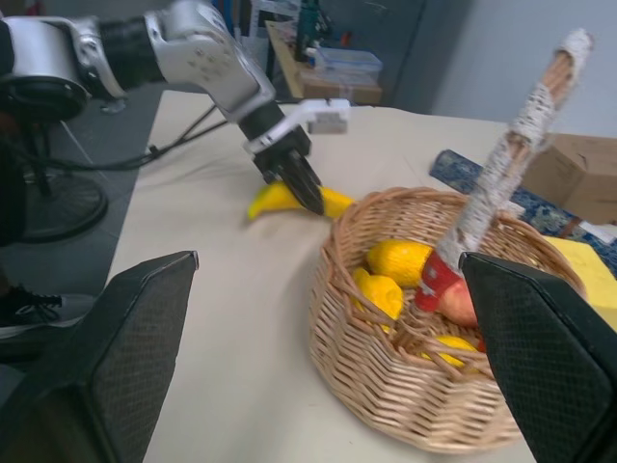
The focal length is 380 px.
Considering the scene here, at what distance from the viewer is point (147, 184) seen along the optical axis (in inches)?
17.34

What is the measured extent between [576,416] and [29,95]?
0.363m

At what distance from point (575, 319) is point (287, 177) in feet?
1.085

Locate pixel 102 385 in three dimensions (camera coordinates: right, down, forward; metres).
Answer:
(-0.029, 0.023, 0.055)

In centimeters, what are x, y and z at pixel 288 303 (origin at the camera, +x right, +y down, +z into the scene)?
(-1.4, 6.6, 34.9)

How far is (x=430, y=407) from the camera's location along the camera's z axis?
229 mm

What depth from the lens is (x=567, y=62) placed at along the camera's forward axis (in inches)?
6.55

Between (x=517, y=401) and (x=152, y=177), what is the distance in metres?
0.447

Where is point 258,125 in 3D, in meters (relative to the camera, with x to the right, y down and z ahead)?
(-0.043, -0.100, 0.363)

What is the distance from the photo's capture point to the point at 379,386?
9.35 inches

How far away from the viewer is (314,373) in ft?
0.971

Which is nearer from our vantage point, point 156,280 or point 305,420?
point 156,280

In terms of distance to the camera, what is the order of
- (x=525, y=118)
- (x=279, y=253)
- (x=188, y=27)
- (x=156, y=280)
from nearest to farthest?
(x=156, y=280), (x=525, y=118), (x=188, y=27), (x=279, y=253)

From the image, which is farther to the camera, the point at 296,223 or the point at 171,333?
the point at 296,223

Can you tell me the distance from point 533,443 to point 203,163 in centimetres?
46.9

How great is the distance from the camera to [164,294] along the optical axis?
7.9 cm

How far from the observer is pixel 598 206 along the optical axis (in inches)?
21.30

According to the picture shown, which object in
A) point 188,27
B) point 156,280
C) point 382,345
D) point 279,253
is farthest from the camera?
point 279,253

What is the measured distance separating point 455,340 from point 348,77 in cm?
111.2

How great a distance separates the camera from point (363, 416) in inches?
10.35

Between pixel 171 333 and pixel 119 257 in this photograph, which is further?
pixel 119 257

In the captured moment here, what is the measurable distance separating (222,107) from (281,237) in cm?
14.5

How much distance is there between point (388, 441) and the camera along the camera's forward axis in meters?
0.264
